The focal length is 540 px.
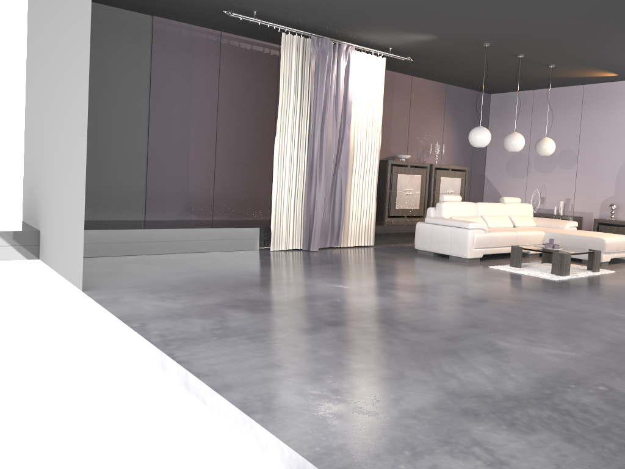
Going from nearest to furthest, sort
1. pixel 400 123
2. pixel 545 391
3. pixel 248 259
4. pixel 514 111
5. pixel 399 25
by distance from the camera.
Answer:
pixel 545 391 → pixel 248 259 → pixel 399 25 → pixel 400 123 → pixel 514 111

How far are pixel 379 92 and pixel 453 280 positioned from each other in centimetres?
350

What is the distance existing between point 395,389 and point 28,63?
5.64 meters

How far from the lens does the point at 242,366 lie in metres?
2.82

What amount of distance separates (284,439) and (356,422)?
339mm

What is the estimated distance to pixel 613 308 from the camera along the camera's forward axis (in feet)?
15.6

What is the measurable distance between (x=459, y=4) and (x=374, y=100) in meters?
2.28

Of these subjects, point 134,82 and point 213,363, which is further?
point 134,82

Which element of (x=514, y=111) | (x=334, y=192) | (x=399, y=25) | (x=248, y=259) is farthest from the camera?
(x=514, y=111)

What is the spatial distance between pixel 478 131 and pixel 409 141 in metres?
2.76

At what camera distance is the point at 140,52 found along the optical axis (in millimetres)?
7059

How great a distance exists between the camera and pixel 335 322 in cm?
378

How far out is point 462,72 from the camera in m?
9.61

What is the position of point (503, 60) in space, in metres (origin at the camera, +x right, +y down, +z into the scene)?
(2.99, -2.31, 8.48)

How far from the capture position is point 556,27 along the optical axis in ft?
21.7

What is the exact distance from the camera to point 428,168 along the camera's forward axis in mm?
10021

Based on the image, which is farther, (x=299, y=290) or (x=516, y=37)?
(x=516, y=37)

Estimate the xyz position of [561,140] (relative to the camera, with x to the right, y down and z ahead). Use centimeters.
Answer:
(479, -129, 1039)

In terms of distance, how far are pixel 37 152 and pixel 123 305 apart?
269cm

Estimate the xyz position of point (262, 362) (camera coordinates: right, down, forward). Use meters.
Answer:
(-0.27, 0.83, 2.90)

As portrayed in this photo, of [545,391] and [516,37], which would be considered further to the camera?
[516,37]

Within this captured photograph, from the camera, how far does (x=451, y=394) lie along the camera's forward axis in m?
2.61

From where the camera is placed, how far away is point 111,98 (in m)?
6.89
